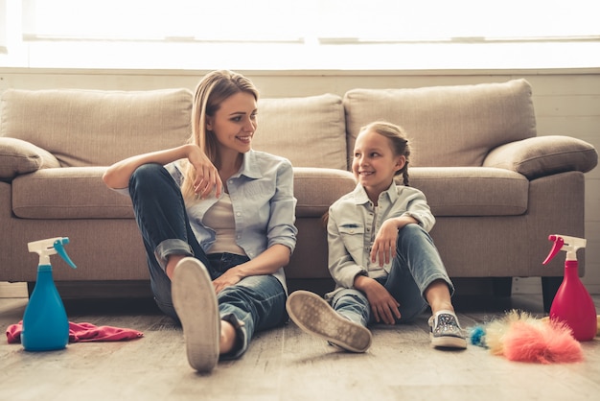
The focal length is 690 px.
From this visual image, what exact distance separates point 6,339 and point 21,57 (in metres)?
1.91

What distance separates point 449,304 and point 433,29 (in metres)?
2.07

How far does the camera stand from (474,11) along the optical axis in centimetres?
342

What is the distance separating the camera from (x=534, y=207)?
94.3 inches

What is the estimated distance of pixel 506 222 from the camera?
7.84 ft

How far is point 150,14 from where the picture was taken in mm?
3369

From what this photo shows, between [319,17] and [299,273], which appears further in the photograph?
[319,17]

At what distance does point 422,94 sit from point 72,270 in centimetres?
162

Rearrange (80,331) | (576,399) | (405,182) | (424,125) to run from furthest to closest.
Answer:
(424,125) → (405,182) → (80,331) → (576,399)

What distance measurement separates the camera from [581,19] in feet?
11.2

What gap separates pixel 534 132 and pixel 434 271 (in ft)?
4.98

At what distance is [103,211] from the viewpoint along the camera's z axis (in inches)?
91.0

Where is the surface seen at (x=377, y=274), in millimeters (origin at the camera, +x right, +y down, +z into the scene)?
(228, 219, 2027)

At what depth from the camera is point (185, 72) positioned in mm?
3244

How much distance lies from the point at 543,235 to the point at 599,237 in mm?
1025

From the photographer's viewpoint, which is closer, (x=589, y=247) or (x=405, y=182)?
(x=405, y=182)

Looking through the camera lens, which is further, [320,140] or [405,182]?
[320,140]

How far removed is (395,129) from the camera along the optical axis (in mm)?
2189

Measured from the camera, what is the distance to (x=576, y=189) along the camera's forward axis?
94.0 inches

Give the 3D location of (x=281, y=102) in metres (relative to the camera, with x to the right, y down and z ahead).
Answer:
(-0.08, -0.43, 3.00)

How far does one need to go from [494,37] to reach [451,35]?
0.70ft

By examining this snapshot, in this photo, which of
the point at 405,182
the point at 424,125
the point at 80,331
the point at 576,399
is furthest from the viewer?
the point at 424,125

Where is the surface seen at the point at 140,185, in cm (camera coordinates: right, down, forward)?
(-38, -4, 163)
